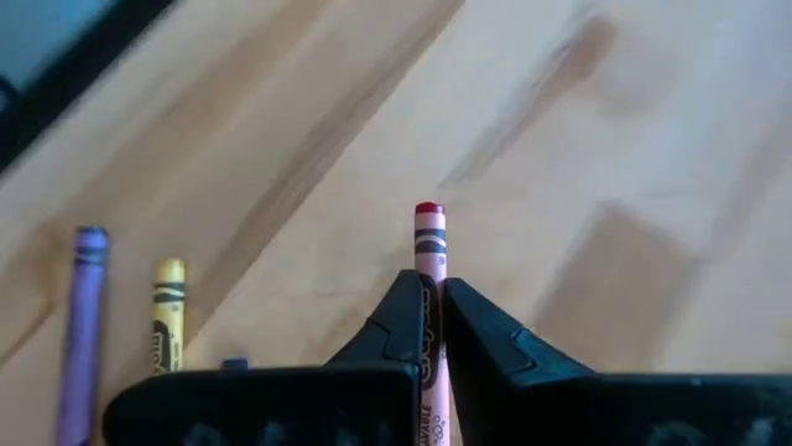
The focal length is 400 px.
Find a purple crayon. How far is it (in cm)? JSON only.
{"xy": [78, 388], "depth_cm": 12.6}
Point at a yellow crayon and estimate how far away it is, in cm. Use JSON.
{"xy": [168, 285], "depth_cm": 13.2}
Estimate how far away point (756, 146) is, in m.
0.150
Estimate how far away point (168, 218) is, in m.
0.142
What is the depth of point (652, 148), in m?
0.149
